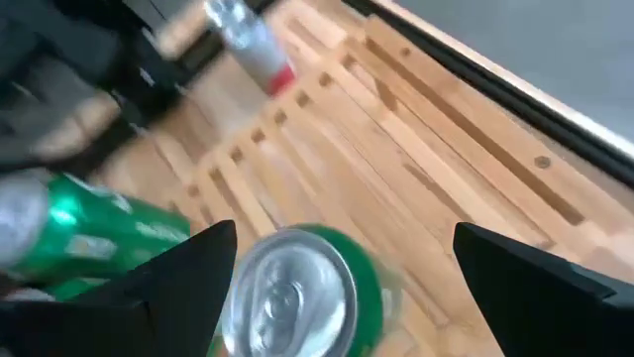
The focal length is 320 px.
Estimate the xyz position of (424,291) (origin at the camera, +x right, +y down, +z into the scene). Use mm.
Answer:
(68, 76, 214)

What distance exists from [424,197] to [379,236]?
0.043 meters

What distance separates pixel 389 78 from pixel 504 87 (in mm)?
206

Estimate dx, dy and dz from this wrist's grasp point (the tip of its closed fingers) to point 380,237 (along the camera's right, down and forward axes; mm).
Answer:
(32, 25, 125)

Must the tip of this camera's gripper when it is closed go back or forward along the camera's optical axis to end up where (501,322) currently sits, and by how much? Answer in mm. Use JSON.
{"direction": "back", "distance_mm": 26}

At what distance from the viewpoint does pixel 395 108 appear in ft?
0.866

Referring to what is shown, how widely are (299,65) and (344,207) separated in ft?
1.152

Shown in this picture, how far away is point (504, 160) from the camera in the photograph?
0.224 meters

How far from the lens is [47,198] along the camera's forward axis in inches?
6.99

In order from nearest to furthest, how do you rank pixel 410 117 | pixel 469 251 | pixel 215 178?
pixel 469 251
pixel 410 117
pixel 215 178

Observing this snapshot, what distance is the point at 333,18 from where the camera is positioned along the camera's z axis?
0.540m

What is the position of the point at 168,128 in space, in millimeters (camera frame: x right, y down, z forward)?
(-279, -89, 576)

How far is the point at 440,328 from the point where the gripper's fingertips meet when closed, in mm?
139

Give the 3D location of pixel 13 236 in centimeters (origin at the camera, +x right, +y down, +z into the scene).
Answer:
(-17.1, 3.2, 17.5)

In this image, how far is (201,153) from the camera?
0.532 m

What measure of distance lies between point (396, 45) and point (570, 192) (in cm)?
17.6

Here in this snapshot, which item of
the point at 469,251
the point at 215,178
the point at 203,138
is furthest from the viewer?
the point at 203,138

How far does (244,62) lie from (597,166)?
1.449 ft

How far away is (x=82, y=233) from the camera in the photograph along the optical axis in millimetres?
185

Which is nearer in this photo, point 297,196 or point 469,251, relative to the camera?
point 469,251

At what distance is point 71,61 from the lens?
45.7 centimetres

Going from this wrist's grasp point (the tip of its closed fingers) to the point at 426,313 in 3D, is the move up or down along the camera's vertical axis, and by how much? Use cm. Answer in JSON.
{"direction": "down", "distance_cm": 7.1}

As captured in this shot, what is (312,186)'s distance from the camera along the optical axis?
26.5cm

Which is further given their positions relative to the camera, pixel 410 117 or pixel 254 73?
pixel 254 73

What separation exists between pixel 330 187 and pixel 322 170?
18 mm

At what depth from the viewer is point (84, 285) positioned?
0.614 feet
